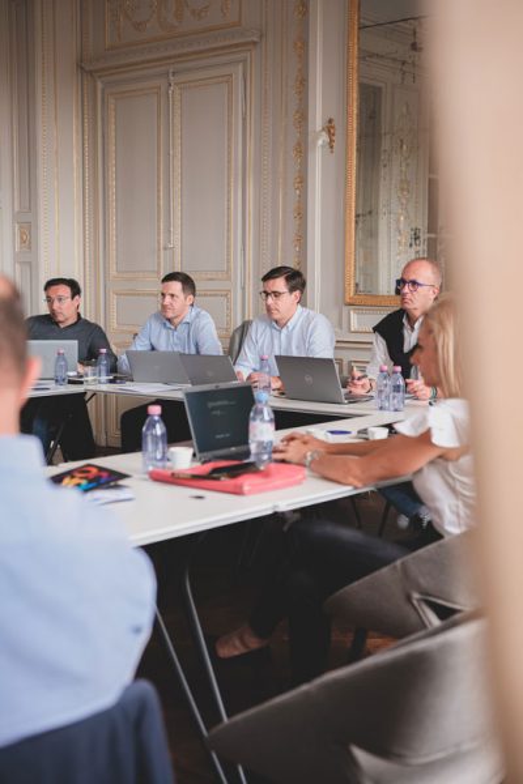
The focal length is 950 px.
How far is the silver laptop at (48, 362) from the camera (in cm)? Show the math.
Edges: (30, 353), (78, 353)
Real size: about 26.8 cm
Apparent size = 78 - 30 = 48 px
Depth = focal length * real size / apparent size = 950 * 26.8 / 48 = 530.4 cm
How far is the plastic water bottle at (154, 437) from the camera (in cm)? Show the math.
Edges: (152, 404), (152, 470)
Real size: about 20.4 cm
Apparent size = 470 - 404 = 66 px
Depth = focal length * real size / apparent size = 950 * 20.4 / 66 = 293.6 cm
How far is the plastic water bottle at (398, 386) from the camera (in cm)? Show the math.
Edges: (397, 365), (399, 411)
Real size: about 20.6 cm
Apparent size = sqrt((399 - 397)^2 + (411 - 365)^2) = 46 px
Depth = focal length * real size / apparent size = 950 * 20.6 / 46 = 425.4 cm
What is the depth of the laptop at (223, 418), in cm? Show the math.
Edges: (219, 387), (218, 460)
Real size: about 23.8 cm
Apparent size = sqrt((219 - 218)^2 + (460 - 387)^2) = 73 px
Depth = focal length * real size / apparent size = 950 * 23.8 / 73 = 309.7 cm
